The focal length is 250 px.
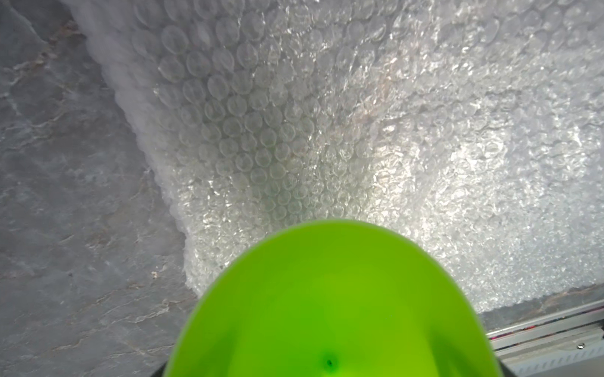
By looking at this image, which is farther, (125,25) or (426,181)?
(426,181)

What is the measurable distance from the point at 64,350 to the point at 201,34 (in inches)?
10.41

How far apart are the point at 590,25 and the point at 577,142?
0.226 ft

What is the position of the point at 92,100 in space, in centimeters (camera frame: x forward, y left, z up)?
(13.3, 10.1, 4.0)

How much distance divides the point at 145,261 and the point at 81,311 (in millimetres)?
72

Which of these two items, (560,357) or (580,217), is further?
(560,357)

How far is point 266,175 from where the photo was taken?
0.156m

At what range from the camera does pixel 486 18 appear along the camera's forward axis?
119 mm

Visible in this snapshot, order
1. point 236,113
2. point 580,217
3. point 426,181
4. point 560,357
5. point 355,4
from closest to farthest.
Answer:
point 355,4 < point 236,113 < point 426,181 < point 580,217 < point 560,357

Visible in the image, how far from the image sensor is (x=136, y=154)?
0.483 feet

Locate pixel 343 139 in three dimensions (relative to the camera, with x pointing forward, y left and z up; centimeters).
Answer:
(14.7, -2.5, 2.7)

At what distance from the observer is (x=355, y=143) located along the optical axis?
14.8 centimetres

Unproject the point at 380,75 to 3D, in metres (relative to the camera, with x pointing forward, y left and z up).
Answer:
(0.130, -0.042, 0.056)

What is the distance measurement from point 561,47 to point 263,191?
0.607 ft

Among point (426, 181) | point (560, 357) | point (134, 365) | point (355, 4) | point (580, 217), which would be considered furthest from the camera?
point (560, 357)

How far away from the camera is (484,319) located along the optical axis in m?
0.242

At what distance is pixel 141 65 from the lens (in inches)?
4.99

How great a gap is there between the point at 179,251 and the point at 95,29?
0.400 ft

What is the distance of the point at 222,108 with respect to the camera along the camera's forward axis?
137 millimetres

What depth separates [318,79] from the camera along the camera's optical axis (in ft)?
0.429

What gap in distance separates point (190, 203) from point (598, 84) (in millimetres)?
257

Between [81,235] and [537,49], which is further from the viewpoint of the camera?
[81,235]

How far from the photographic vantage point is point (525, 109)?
0.462 feet
